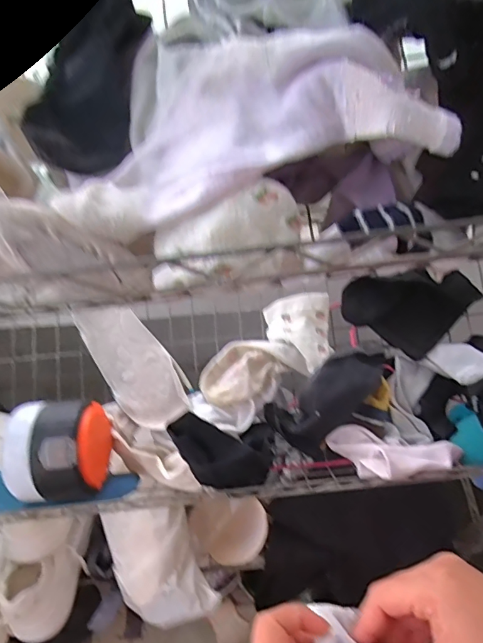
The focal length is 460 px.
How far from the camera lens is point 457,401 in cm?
58.4

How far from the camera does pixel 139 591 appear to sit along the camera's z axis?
2.117ft

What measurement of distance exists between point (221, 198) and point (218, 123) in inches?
2.09

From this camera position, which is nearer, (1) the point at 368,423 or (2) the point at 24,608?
(1) the point at 368,423

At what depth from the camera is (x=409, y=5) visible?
0.967 ft

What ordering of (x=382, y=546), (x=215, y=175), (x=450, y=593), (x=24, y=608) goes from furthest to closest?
1. (x=382, y=546)
2. (x=24, y=608)
3. (x=450, y=593)
4. (x=215, y=175)

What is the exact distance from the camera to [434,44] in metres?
0.307

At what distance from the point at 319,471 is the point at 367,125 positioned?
0.415 m

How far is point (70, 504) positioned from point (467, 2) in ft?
1.910

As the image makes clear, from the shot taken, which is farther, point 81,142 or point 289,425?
point 289,425

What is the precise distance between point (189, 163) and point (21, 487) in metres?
0.404

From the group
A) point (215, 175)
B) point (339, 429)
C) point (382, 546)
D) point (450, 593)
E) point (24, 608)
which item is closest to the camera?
point (215, 175)

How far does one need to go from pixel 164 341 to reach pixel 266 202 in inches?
14.74

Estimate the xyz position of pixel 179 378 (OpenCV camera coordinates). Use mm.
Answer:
(-80, 73, 590)

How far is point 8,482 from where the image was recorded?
19.32 inches

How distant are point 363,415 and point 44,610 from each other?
54.4 centimetres

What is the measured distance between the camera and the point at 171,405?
22.85 inches

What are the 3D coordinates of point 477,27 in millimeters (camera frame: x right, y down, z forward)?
(173, -215, 335)

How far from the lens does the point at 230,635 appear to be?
38.12 inches

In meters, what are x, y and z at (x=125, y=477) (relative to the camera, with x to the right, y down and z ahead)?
(-0.143, 0.194, 0.567)

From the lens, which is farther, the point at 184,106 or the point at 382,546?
the point at 382,546

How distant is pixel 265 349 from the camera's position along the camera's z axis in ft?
1.919

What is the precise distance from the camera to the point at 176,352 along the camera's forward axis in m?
0.606
